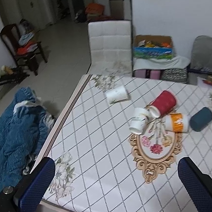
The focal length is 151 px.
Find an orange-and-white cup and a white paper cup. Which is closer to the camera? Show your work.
Orange-and-white cup: at (177, 121), depth ≈ 54.9 cm
White paper cup: at (117, 94), depth ≈ 68.4 cm
Compare the depths: 54.9 < 68.4
Closer: orange-and-white cup
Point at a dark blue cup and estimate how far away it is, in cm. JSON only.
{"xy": [201, 119], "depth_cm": 56.1}
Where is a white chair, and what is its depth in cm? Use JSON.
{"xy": [110, 45], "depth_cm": 131.4}
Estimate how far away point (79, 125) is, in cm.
65.3
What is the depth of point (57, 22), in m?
3.952
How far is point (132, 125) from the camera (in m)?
0.583
